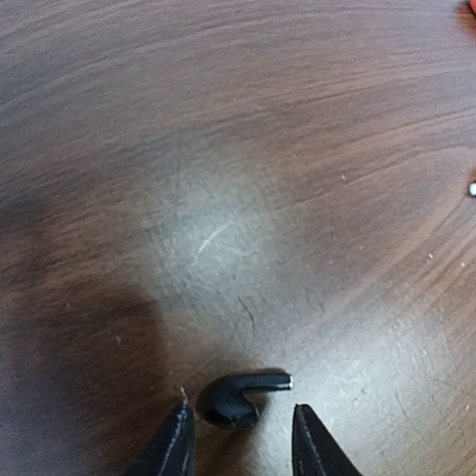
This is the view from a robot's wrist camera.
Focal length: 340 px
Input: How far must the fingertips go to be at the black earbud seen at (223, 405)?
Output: It's 11 millimeters.
